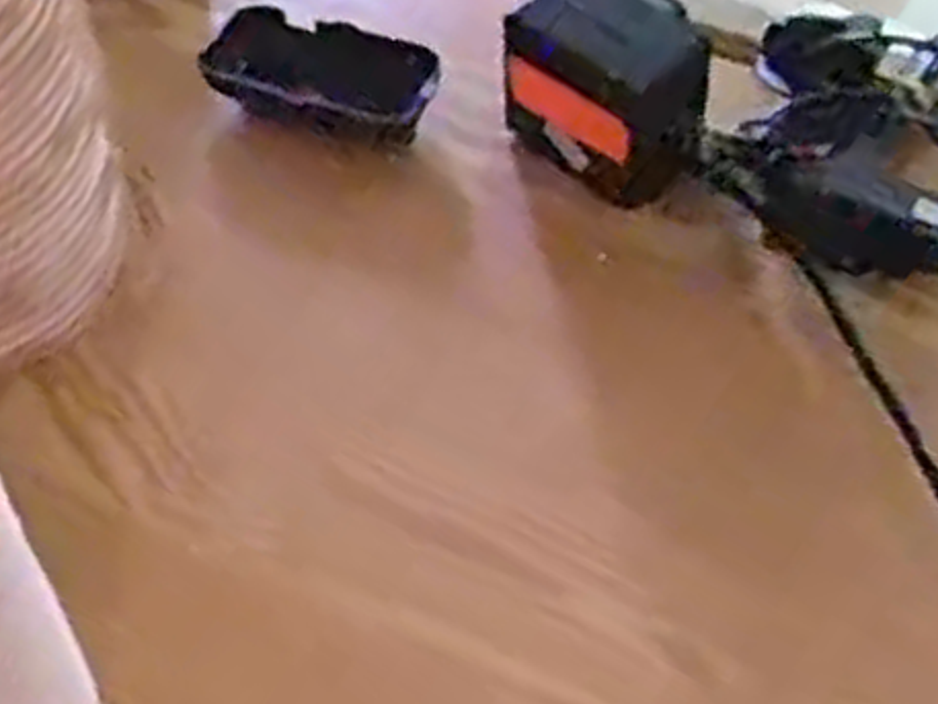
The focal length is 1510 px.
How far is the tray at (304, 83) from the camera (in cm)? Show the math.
Opposite edges: (202, 49), (431, 100)
Actual size ~ 10.8 cm
Size in pixels = sqrt((431 - 202)**2 + (100 - 49)**2) = 235 px
Distance = focal length * actual size / size in pixels = 1510 * 10.8 / 235 = 69.4 cm
